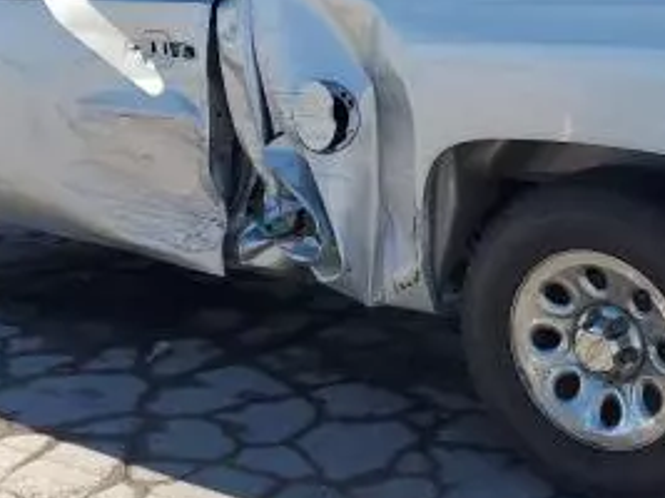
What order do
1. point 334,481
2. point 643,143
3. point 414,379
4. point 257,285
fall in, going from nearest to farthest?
point 643,143 → point 334,481 → point 414,379 → point 257,285

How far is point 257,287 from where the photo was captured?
18.5ft

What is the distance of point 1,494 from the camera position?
12.9 feet

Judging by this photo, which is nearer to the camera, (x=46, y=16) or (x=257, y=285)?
(x=46, y=16)

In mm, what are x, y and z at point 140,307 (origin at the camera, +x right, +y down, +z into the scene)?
(-752, 229, 5480)

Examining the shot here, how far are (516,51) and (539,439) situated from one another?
1.06 metres

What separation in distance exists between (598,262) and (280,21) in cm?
118

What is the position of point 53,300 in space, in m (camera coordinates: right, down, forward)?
(-1.12, 0.20, 5.64)

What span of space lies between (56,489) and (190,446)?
419 millimetres

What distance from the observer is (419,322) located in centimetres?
514

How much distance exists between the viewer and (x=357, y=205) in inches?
149

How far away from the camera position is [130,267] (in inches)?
238

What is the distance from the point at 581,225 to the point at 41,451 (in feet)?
6.09

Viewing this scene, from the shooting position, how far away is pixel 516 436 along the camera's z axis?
3696 millimetres

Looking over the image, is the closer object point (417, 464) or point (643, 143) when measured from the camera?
point (643, 143)

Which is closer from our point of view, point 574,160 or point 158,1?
point 574,160

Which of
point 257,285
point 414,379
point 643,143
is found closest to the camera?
point 643,143

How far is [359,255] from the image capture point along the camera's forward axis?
3.85 metres

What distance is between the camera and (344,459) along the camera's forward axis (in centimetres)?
400

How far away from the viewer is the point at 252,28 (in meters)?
3.94

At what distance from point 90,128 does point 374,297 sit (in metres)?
1.28

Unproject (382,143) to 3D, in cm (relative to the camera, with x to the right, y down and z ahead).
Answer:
(14, -29, 370)

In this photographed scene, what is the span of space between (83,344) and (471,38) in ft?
7.52
